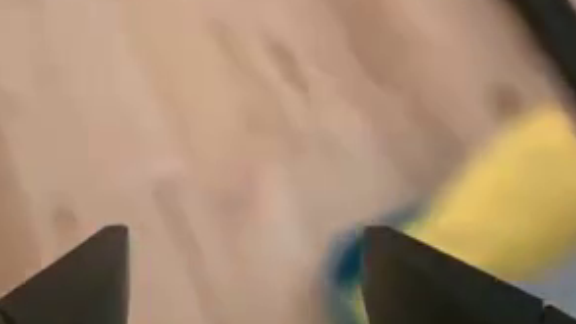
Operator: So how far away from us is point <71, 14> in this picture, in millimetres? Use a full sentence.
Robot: Point <71, 14> has a depth from the camera of 381 mm.
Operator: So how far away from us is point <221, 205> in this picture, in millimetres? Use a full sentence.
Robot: Point <221, 205> has a depth from the camera of 358 mm.
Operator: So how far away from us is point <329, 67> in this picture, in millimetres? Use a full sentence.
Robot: Point <329, 67> has a depth from the camera of 391 mm.
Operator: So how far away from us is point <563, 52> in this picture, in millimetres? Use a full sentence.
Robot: Point <563, 52> has a depth from the camera of 401 mm.
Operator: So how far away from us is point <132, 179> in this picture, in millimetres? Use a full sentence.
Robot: Point <132, 179> has a depth from the camera of 355 mm.
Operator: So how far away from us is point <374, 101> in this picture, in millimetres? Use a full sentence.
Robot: Point <374, 101> has a depth from the camera of 388 mm.
